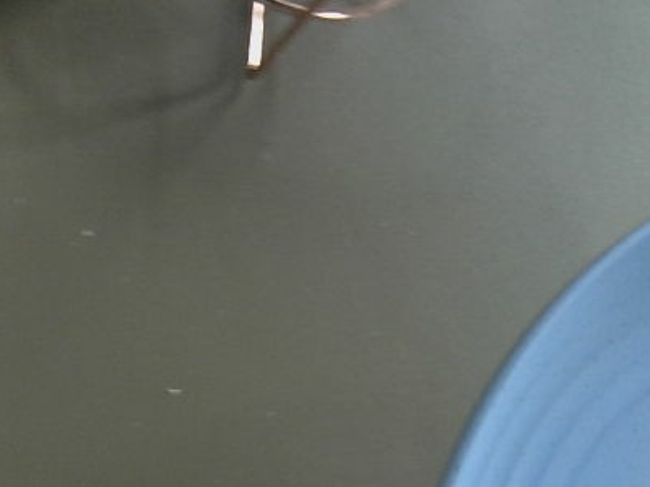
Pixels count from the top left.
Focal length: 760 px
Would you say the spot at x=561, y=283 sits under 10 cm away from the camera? no
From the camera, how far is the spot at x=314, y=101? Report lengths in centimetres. 27.8 cm
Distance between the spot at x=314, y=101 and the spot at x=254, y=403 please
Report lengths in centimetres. 11.0 cm
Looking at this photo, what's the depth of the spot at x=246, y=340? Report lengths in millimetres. 259 mm
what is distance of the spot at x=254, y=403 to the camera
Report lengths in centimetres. 25.7 cm
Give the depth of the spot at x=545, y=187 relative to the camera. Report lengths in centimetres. 31.0 cm
